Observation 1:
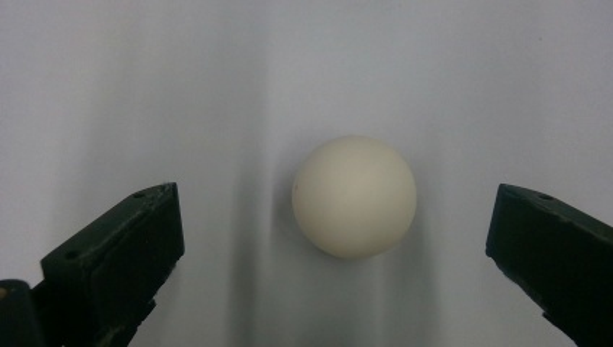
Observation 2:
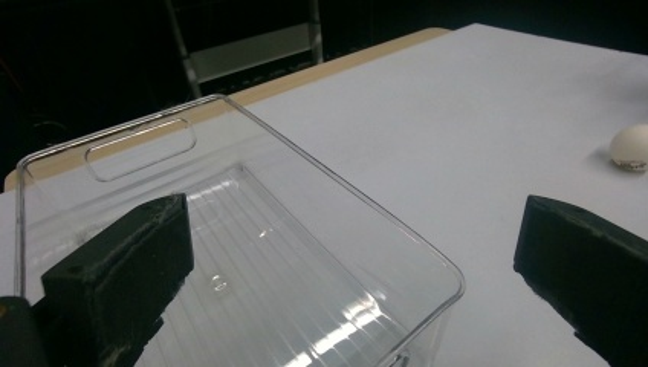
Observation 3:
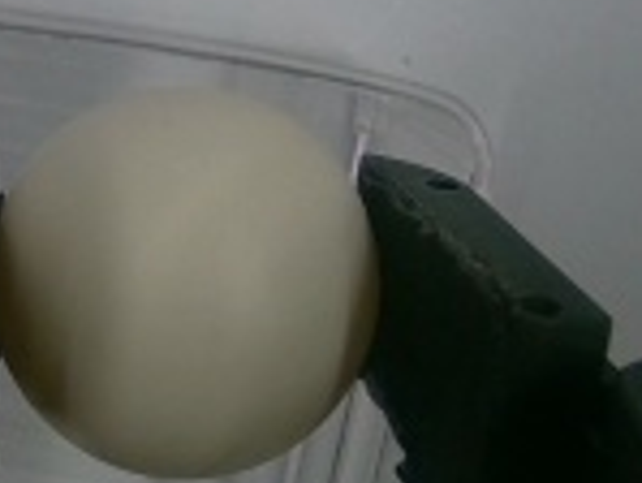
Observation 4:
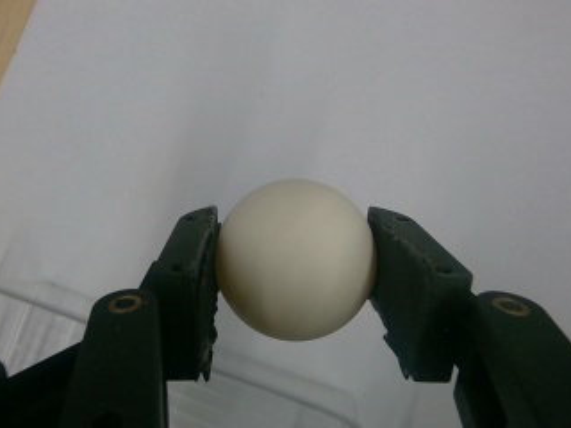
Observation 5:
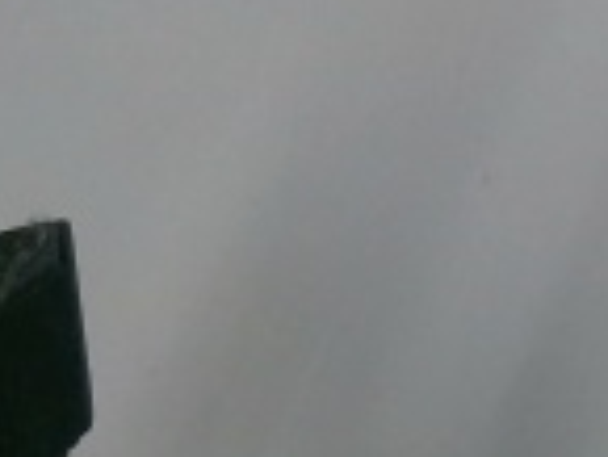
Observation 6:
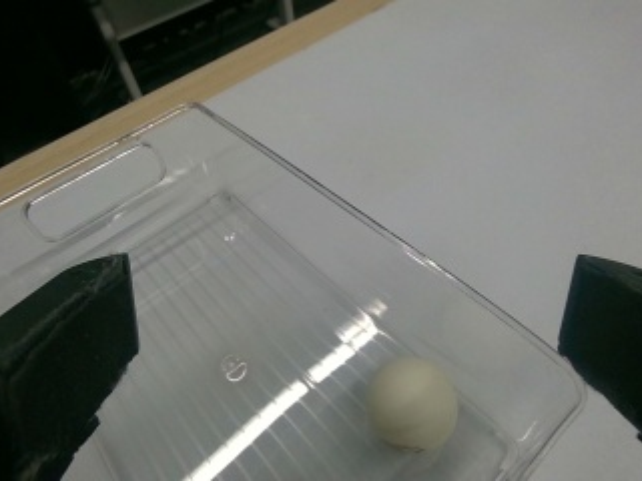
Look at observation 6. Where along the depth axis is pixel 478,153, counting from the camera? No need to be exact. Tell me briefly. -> Looks like 33cm.
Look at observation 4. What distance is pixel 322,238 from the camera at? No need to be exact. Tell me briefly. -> It's about 7cm away.
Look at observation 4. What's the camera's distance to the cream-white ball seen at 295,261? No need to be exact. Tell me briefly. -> Roughly 7cm.
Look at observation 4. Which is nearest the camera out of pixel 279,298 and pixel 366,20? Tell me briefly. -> Closer: pixel 279,298
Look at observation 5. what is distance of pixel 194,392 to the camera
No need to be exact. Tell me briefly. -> Pixel 194,392 sits about 31cm away.
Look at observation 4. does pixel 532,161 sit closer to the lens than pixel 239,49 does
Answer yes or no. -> yes
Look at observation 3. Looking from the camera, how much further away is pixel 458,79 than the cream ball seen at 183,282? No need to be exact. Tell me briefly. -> It's 13cm deeper.
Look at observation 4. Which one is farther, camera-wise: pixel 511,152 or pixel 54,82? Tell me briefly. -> The more distant is pixel 54,82.
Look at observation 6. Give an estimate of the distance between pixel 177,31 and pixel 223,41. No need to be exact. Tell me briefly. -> About 22cm apart.
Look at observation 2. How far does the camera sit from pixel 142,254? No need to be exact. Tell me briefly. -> Maybe 6cm.
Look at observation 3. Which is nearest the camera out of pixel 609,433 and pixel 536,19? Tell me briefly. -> Pixel 609,433 is closest.
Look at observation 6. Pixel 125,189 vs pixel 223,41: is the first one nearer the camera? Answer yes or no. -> yes
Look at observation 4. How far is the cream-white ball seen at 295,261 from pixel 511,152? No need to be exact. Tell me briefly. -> Around 25cm, point to point.
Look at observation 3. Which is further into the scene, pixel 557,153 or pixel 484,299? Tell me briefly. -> Pixel 557,153 is more distant.
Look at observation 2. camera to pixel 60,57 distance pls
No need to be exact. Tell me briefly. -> Its depth is about 117cm.
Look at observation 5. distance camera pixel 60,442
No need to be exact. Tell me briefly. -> That's 8cm.
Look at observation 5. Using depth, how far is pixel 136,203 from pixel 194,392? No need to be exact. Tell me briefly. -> ~8cm
